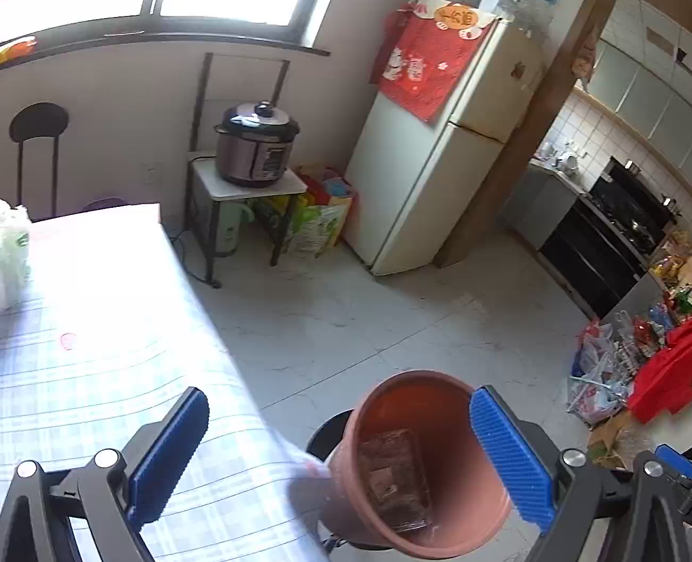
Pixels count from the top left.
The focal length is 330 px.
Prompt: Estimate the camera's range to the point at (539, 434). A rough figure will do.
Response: 8 cm

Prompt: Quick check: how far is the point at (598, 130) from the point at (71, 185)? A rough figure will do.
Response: 404 cm

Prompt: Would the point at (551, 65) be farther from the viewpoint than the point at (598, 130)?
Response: no

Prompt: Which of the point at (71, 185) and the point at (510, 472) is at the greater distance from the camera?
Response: the point at (71, 185)

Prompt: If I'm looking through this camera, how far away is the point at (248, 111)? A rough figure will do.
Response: 97 cm

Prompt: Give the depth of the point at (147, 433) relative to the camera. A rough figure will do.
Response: 7 cm

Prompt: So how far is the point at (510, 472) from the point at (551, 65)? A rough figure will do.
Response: 179 cm

